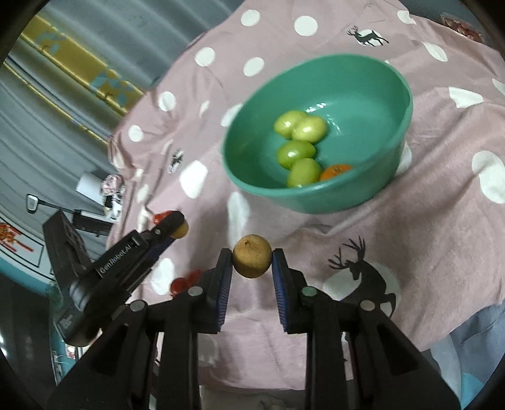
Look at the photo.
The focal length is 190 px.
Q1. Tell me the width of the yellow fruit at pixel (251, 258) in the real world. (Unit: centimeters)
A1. 2.4 centimeters

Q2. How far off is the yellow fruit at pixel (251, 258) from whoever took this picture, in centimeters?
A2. 11.2 centimeters

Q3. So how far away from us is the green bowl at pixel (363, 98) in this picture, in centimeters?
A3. 18.8 centimeters

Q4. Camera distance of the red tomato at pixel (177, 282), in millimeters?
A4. 243 millimeters

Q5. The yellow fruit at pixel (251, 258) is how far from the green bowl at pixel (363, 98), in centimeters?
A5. 23.0 centimeters

